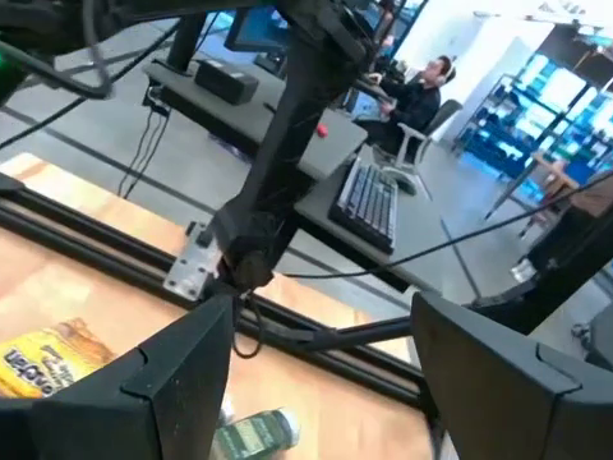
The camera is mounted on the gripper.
* **TCP delta to the dark-lidded spice bottle at <249, 440>:** Left by 4.2 centimetres / down by 28.0 centimetres / forward by 22.1 centimetres.
